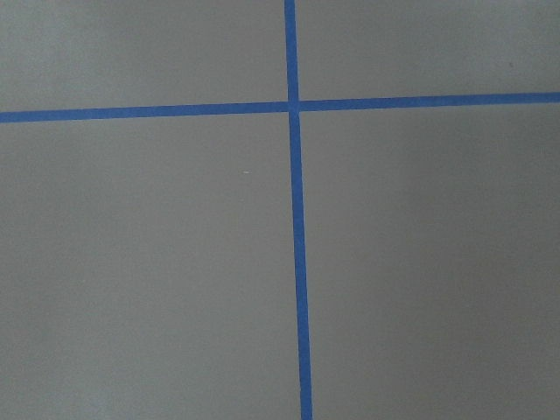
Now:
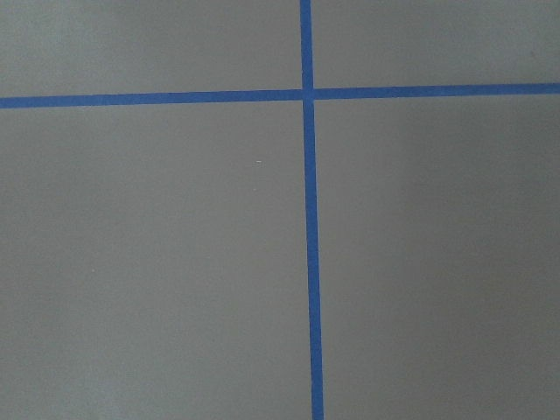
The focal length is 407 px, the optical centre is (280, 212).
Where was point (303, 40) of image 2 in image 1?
[288, 54]
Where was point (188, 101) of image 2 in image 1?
[177, 114]
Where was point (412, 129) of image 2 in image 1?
[395, 139]
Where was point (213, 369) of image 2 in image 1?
[204, 377]
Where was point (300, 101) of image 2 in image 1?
[286, 113]
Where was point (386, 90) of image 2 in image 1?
[369, 101]
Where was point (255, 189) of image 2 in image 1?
[242, 199]
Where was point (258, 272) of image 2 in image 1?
[247, 281]
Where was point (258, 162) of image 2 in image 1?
[246, 173]
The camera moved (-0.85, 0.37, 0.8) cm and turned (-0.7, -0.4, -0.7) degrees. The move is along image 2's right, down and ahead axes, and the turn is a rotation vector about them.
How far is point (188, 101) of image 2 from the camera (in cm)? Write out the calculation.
Same point in image 1: (177, 114)
Lens distortion: small
With the camera's turn undone = (177, 114) rotated by (0.7, 0.4, 0.7) degrees = (181, 108)
Shift in x = 181 - 188 = -7 px, too small to triangulate
Depth by eye ≈ 36.7 cm
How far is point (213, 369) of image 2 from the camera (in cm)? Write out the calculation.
Same point in image 1: (204, 377)
Lens distortion: small
With the camera's turn undone = (204, 377) rotated by (0.7, 0.4, 0.7) degrees = (205, 370)
Shift in x = 205 - 213 = -8 px, too small to triangulate
Depth by eye ≈ 35.8 cm
